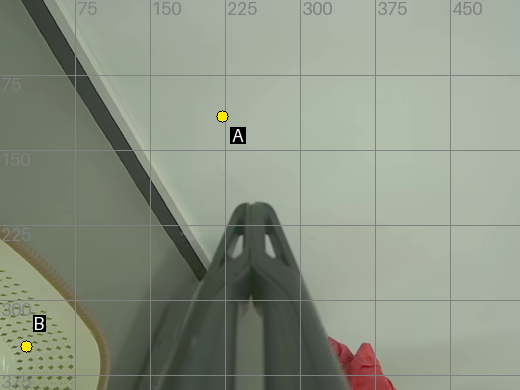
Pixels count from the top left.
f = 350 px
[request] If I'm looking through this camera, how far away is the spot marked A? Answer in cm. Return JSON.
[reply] {"value_cm": 66.6}
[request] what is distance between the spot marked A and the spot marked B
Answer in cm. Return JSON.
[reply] {"value_cm": 48.8}
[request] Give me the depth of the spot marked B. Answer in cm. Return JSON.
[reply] {"value_cm": 44.6}
